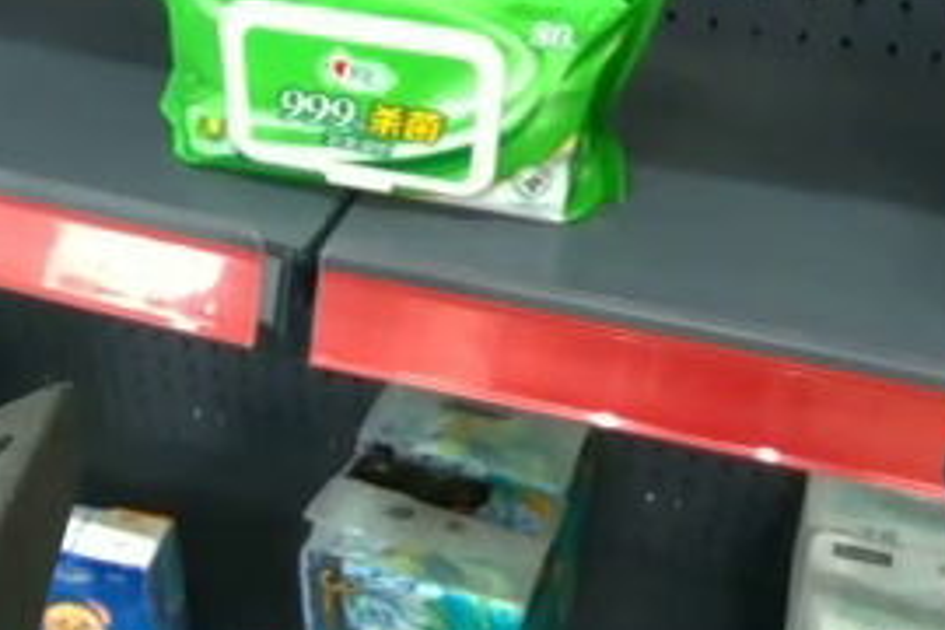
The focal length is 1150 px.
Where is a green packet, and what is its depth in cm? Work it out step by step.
Location: (404, 47)
Opposite edges: (169, 23), (620, 87)
Span in the image = sqrt((620 - 169)**2 + (87 - 23)**2) = 456 px
True span ~ 18.1 cm
Distance from the camera = focal length * true span / span in the image = 1150 * 18.1 / 456 = 45.6 cm
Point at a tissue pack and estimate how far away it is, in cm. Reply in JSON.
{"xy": [113, 621], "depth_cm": 69.0}
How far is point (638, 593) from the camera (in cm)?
83.8
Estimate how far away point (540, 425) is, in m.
0.69
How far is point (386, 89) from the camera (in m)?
0.45
